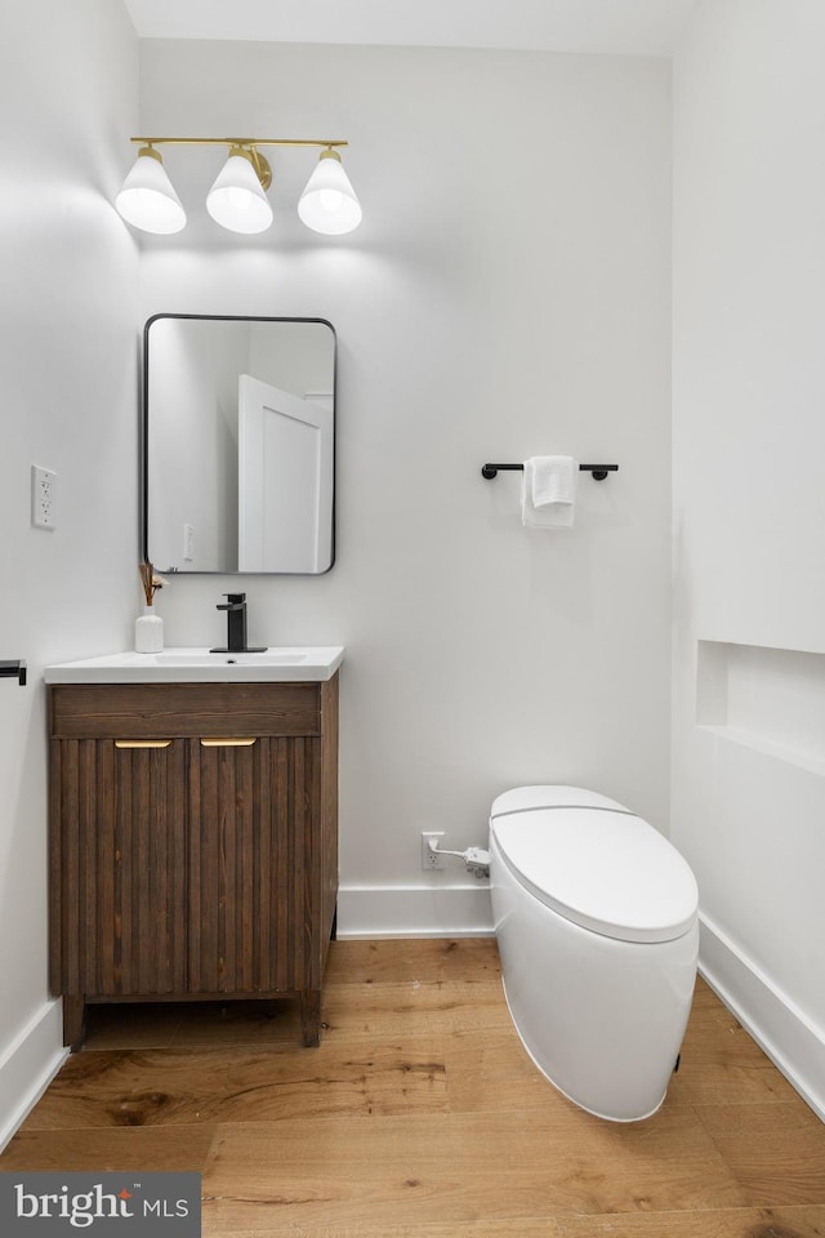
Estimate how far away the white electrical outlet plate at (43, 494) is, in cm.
127.2
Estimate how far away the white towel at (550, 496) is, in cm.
172.0
